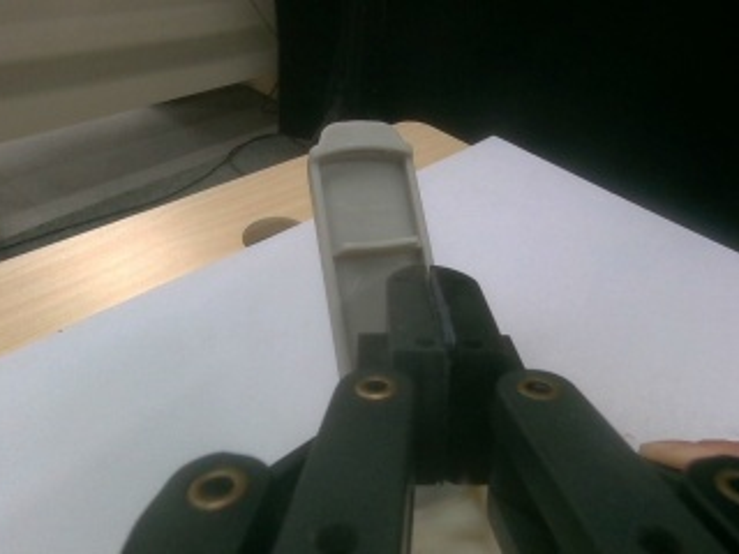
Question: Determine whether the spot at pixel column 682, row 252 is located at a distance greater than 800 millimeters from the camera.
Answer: no

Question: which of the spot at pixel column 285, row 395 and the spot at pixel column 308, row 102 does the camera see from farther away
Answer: Between the spot at pixel column 308, row 102 and the spot at pixel column 285, row 395, the one that lies farther from the camera is the spot at pixel column 308, row 102.

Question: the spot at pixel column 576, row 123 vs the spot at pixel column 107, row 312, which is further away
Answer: In terms of distance to the camera, between the spot at pixel column 576, row 123 and the spot at pixel column 107, row 312 the larger belongs to the spot at pixel column 576, row 123.

